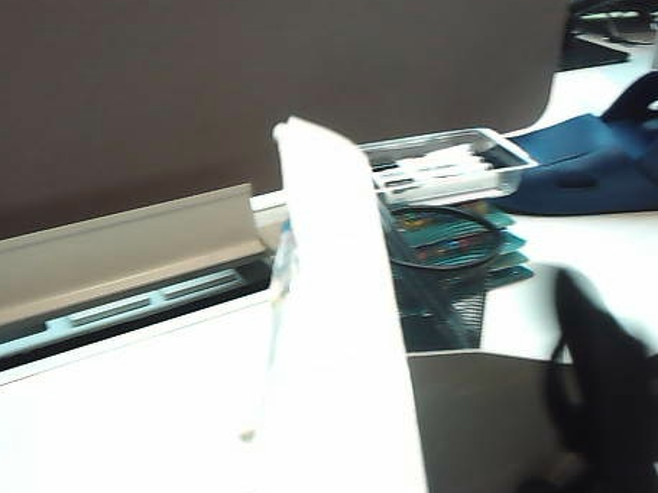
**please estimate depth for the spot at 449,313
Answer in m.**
~0.439 meters

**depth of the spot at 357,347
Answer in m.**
~0.095 meters

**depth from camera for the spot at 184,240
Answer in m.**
~0.602 meters

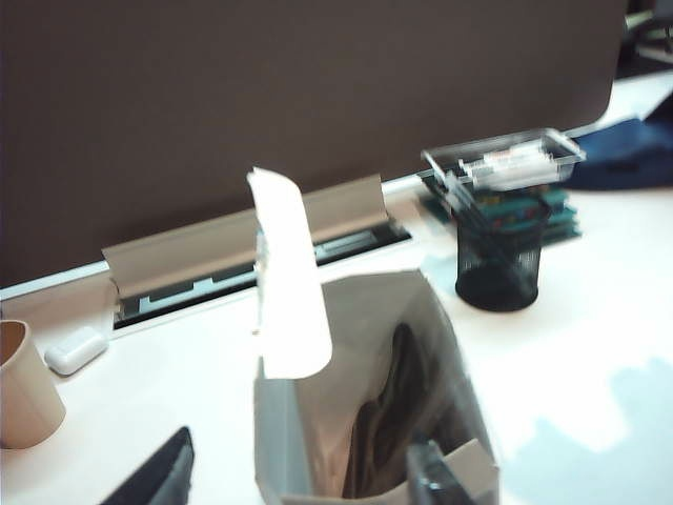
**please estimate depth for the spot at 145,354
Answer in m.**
~0.502 meters

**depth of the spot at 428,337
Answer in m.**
~0.247 meters

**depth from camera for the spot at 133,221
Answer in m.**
~0.620 meters

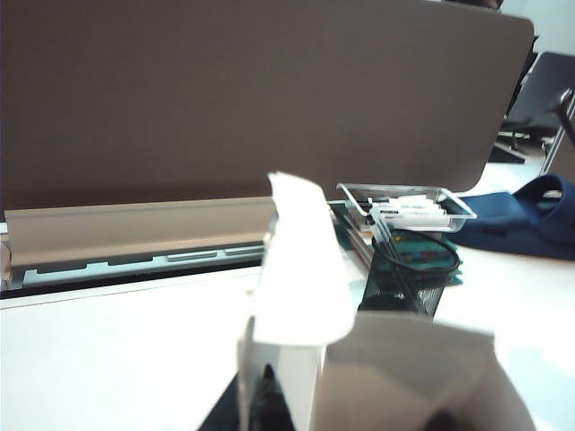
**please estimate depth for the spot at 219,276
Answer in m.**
~0.509 meters

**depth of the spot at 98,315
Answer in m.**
~0.424 meters

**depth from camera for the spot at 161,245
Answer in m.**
~0.558 meters

